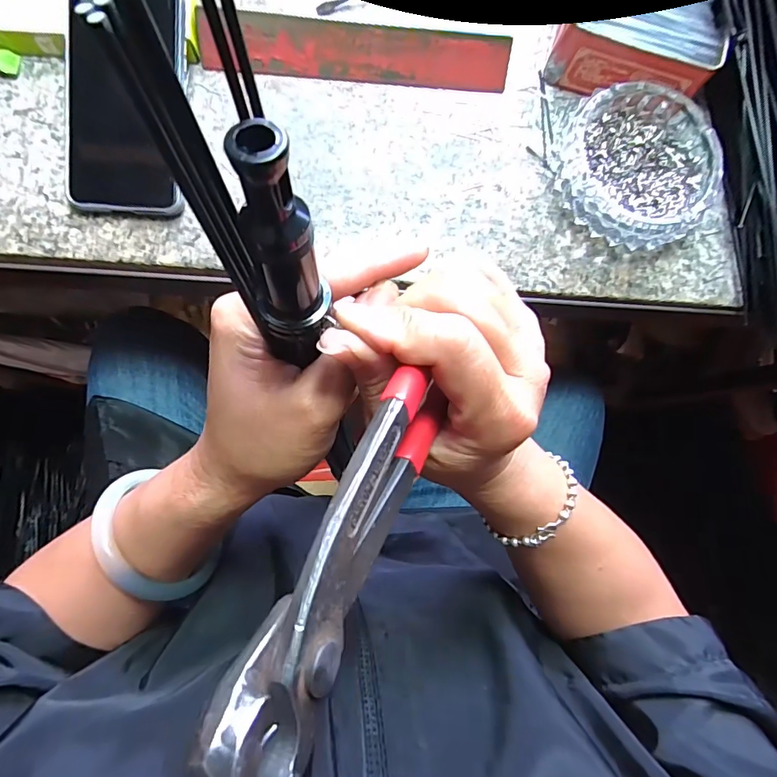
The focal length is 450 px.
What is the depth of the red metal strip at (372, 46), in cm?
33.3
